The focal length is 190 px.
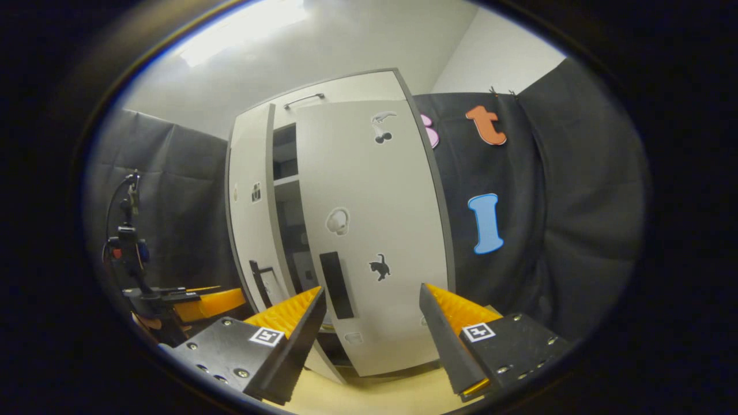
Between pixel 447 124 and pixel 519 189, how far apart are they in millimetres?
512

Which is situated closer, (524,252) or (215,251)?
(215,251)

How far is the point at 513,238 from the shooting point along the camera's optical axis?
0.68 meters

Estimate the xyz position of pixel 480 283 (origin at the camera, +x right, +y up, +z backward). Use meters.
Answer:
(0.540, -0.397, -0.723)

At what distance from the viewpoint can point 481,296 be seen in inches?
28.21

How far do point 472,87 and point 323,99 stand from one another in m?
1.44

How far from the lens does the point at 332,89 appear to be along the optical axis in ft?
1.30

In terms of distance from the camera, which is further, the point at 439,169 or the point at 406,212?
the point at 439,169

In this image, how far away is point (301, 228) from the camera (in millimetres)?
671

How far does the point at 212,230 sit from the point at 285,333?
76.9 cm

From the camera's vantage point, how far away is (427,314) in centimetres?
11.9

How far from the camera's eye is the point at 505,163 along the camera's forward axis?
68.6 centimetres

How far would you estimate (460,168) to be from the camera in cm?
76.4

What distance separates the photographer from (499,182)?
0.70 metres

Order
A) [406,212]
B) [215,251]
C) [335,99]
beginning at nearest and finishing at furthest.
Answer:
[406,212] < [335,99] < [215,251]

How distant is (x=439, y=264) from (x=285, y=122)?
52.3 centimetres

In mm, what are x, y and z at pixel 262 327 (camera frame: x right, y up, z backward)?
(-57, -70, -67)

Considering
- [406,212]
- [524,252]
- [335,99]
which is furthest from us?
[524,252]

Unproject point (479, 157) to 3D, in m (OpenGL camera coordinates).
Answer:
(0.523, 0.295, -0.731)

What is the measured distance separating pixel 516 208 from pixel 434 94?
0.82m

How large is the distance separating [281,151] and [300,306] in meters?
0.61

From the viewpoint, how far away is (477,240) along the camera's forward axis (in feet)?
2.42

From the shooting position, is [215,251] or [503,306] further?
[503,306]
